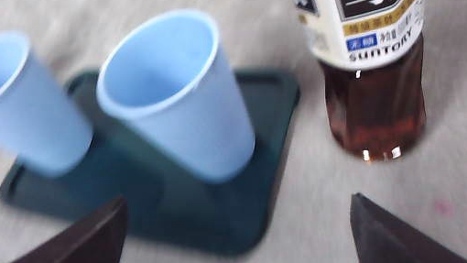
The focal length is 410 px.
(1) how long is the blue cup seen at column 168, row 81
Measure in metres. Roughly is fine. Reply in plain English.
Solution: Measured along its longest side, the blue cup seen at column 168, row 81 is about 0.11 meters.
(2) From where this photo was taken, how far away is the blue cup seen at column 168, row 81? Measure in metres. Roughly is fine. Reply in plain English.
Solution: Along the camera's viewing axis, the blue cup seen at column 168, row 81 is 0.32 meters out.
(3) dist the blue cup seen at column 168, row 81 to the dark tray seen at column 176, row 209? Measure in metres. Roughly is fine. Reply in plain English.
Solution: The real-world distance between the blue cup seen at column 168, row 81 and the dark tray seen at column 176, row 209 is approximately 0.10 meters.
